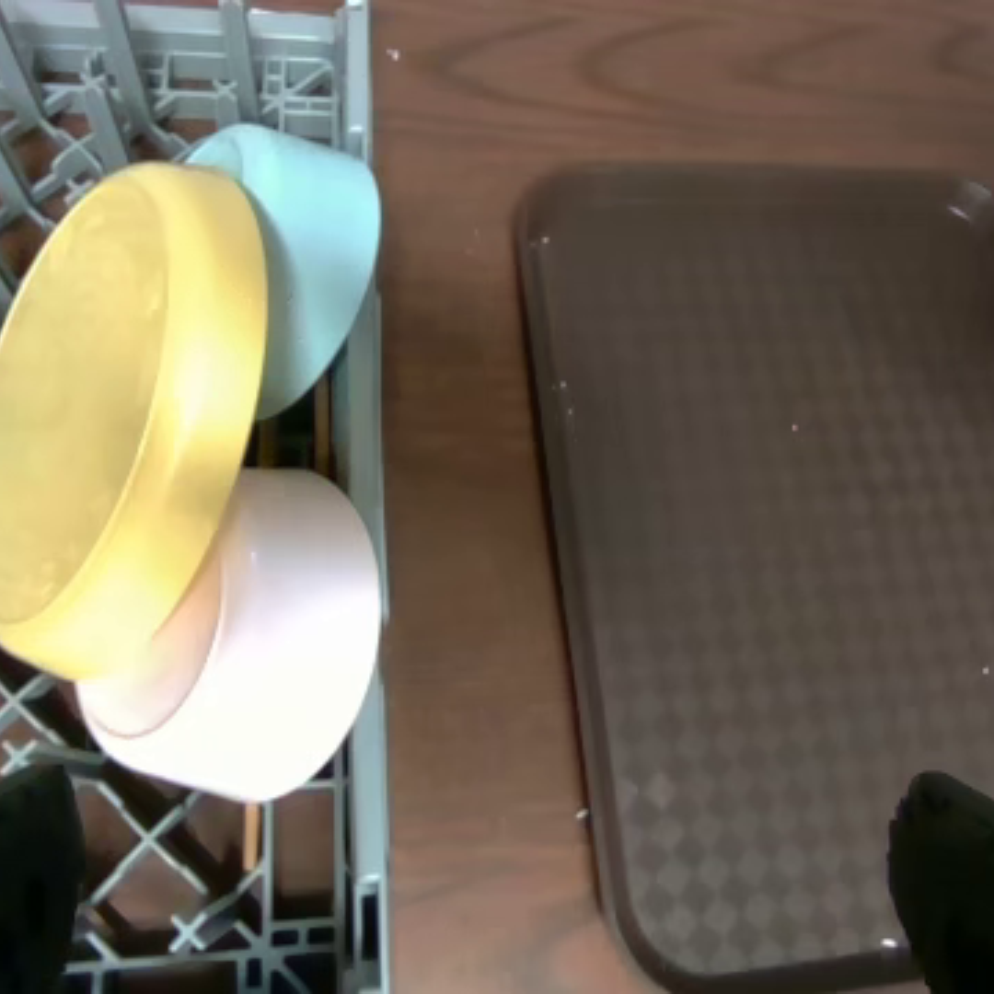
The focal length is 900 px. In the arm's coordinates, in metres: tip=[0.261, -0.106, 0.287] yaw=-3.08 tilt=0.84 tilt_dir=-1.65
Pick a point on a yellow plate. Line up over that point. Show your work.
Yellow plate: pixel (117, 398)
Where the gripper would land: (383, 836)
Offset right in the picture: about -0.087 m
Offset up in the picture: about 0.118 m
Picture right, in the arm's axes = (cos(yaw), sin(yaw)) = (cos(-3.08), sin(-3.08)) = (-0.998, -0.062)
Picture up, in the arm's axes = (-sin(yaw), cos(yaw)) = (0.062, -0.998)
Move = offset right * picture right + offset up * picture up = -0.087 * (-0.998, -0.062) + 0.118 * (0.062, -0.998) = (0.094, -0.112) m
Target = tip + move = (0.261, -0.106) + (0.094, -0.112) = (0.355, -0.218) m
Distance to move = sqrt(0.094^2 + (-0.112)^2) = 0.146 m
Lined up already (within 0.02 m)? 0.146 >= 0.02, so no
